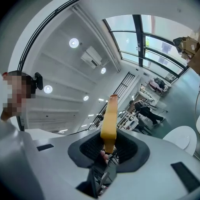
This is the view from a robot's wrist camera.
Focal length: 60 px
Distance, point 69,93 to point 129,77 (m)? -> Best guess: 5.77 meters.
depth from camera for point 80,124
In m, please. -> Looks like 7.37 meters.
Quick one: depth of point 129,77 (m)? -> Point 129,77 sits about 4.81 meters away.
